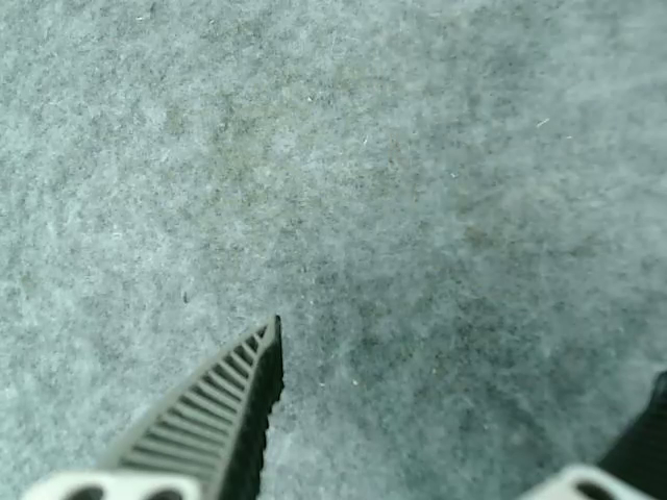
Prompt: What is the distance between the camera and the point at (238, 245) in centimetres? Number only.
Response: 16.4

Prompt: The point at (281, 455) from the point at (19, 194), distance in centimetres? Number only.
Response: 15.7

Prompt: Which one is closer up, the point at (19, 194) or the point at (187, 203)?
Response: point at (187, 203)

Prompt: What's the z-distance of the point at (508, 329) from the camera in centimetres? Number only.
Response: 13.3

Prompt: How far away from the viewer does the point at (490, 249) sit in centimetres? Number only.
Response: 14.0

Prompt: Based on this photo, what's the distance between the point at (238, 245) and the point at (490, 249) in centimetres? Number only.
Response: 8.3

